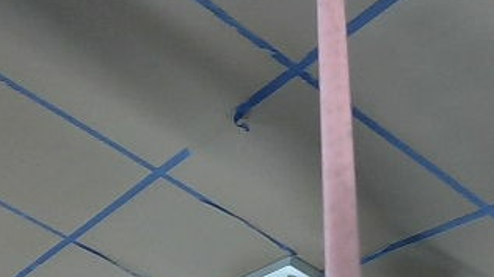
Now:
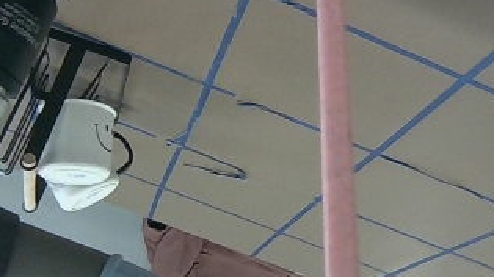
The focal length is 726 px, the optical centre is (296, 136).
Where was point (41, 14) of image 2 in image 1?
moved
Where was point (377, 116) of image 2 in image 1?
[72, 200]
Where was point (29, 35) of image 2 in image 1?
moved
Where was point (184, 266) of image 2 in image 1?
out of view
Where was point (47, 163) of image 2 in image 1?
out of view
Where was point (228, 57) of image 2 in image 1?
out of view
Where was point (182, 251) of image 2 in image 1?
out of view
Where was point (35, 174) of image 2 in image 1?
out of view
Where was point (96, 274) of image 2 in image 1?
moved
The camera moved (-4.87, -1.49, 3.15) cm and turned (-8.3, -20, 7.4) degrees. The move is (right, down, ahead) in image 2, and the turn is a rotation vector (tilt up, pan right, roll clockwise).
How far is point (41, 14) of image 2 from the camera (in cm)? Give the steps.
Same point in image 1: it moved, so can't triangulate
Estimated depth ≈ 37.6 cm
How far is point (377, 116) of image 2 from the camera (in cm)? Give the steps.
Same point in image 1: (72, 200)
Lens distortion: small
Without the rotation = (72, 200) rotated by (8.3, 20, -7.4) degrees = (335, 104)
Disparity in x = 335 - 377 = -42 px
Pixels from centre = 335 - 296 = 39 px
Depth = (focal length * move right - pixels from centre * move ahead) / disparity = (726 * (-4.87) - 39 * 3.15) / (-42) = (-3535.62 - 122.85) / (-42) = -3658.47 / (-42) = 87.1 cm
